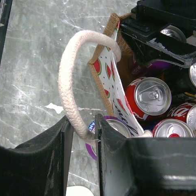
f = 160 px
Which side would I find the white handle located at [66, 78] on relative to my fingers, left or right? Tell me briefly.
Easy: left.
